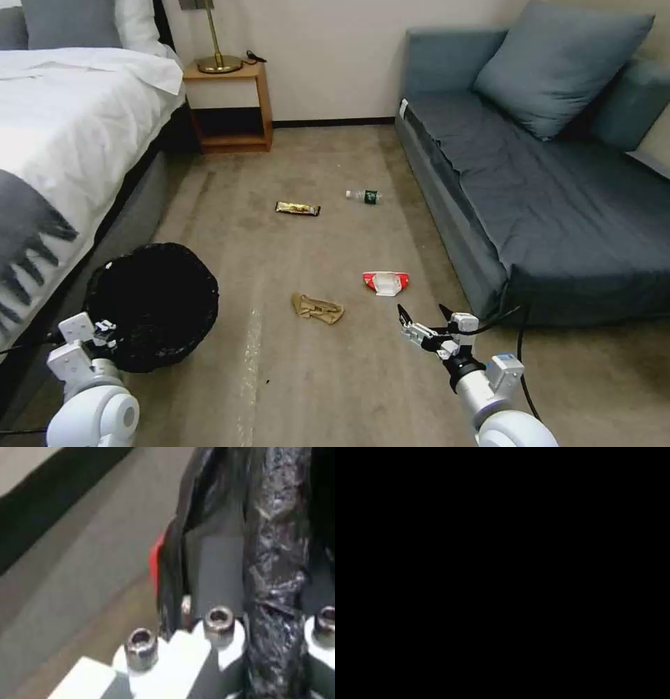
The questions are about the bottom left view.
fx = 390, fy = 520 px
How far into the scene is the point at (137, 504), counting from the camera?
503 millimeters
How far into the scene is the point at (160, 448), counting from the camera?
483 millimeters
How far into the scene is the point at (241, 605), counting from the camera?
99 millimeters
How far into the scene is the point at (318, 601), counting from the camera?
97 millimeters
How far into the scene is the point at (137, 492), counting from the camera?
493 millimeters
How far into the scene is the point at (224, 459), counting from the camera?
138 millimeters
